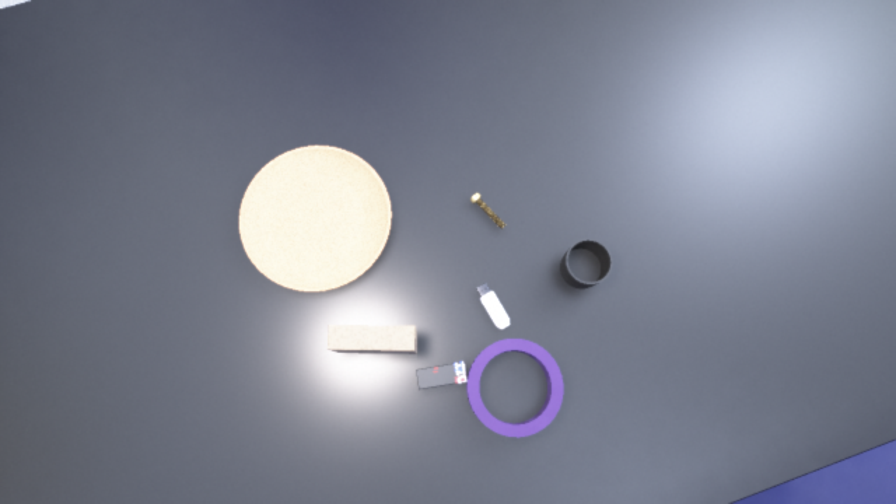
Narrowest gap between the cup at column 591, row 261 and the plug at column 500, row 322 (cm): 7.7 centimeters
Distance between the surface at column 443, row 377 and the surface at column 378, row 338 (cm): 8.9 centimeters
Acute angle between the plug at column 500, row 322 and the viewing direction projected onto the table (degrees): 33°
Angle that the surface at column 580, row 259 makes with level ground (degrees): 0°
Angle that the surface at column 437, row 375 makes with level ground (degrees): 0°
